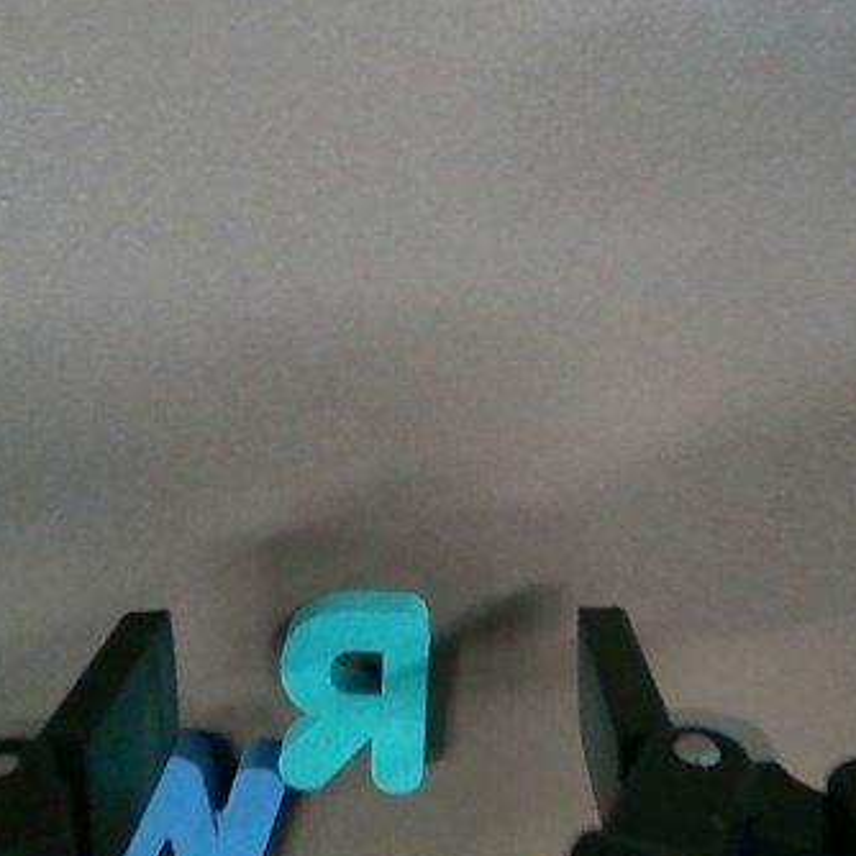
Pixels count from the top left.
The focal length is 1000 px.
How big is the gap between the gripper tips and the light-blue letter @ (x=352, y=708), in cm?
1.6 centimetres

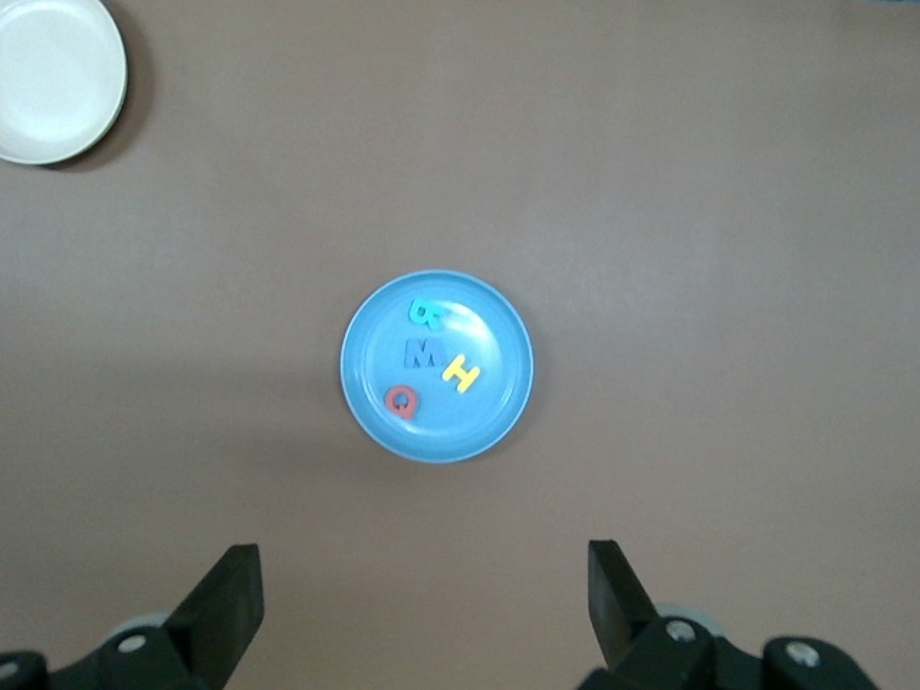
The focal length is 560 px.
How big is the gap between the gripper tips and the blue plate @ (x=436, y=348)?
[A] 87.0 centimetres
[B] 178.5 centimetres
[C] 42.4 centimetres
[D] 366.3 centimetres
[C] 42.4 centimetres

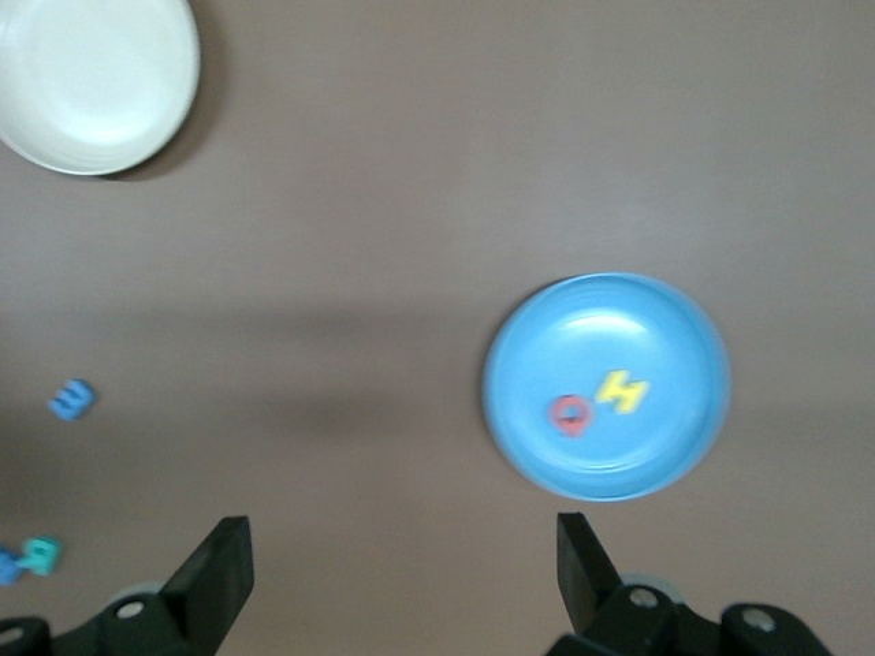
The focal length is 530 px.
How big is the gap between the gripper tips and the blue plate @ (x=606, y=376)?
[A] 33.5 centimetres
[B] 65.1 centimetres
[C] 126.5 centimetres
[A] 33.5 centimetres

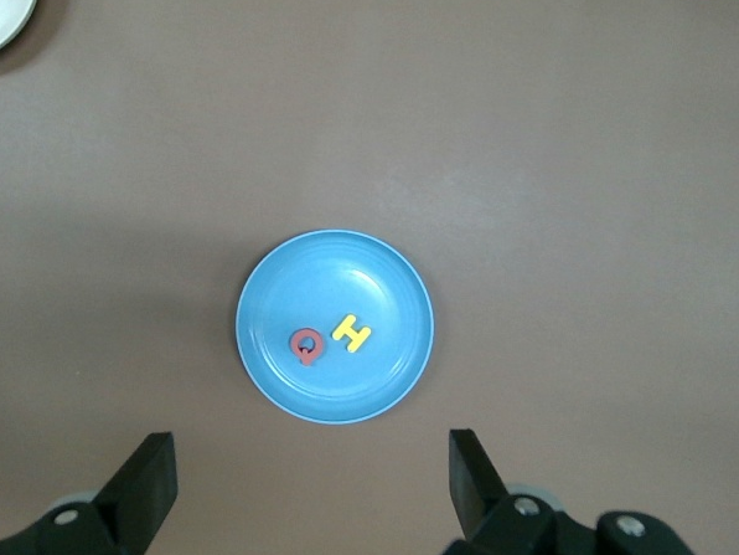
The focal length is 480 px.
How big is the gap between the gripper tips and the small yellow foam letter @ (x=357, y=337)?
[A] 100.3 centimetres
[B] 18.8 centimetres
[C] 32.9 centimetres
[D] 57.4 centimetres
[C] 32.9 centimetres

